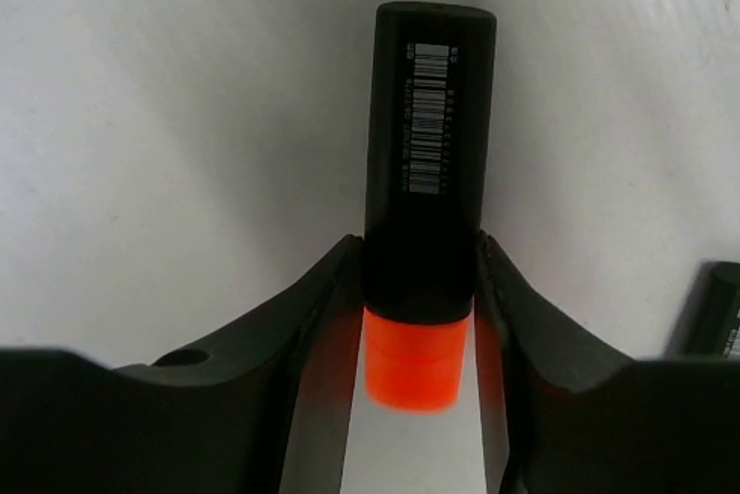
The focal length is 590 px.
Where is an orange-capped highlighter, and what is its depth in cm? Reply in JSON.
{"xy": [434, 49], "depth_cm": 11.8}
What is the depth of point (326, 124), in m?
0.146
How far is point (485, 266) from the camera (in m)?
0.122
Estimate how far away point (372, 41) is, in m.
0.135
